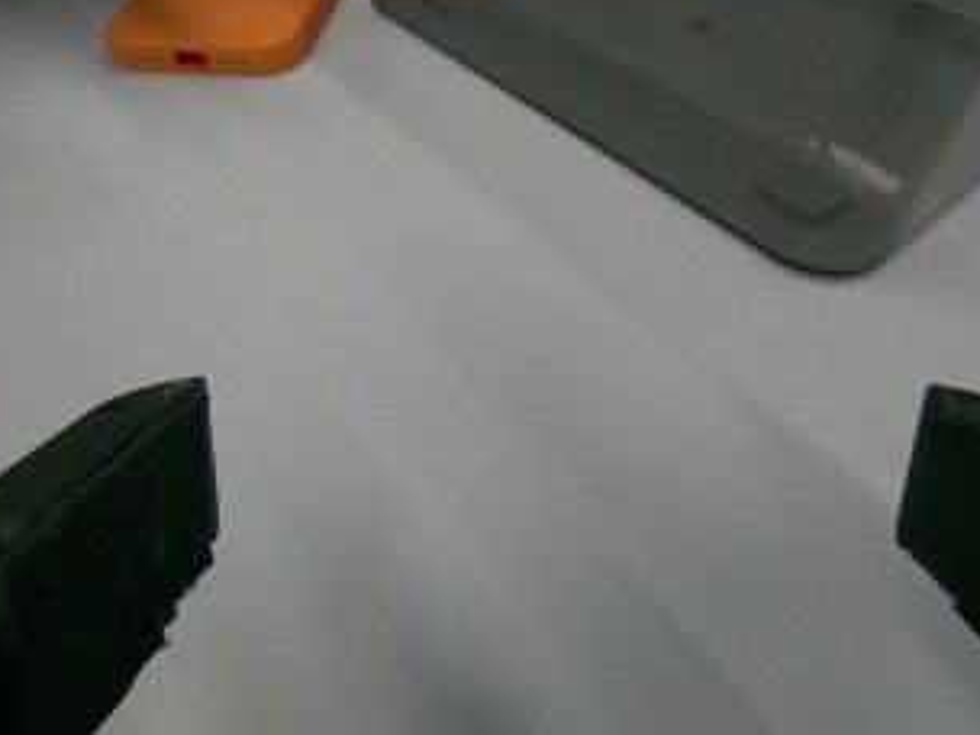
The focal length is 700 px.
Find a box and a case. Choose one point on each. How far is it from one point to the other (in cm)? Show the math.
Box: at (772, 75), depth ≈ 24.0 cm
Case: at (230, 11), depth ≈ 26.4 cm
Gap across the image ≈ 19.8 cm
Depth gap = 26.4 − 24.0 = 2.4 cm
Total distance = √(gap across the image² + depth gap²) = √(19.8² + 2.4²) = 19.9 cm
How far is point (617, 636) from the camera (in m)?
0.127
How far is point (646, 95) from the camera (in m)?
0.235
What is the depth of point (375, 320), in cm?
17.8
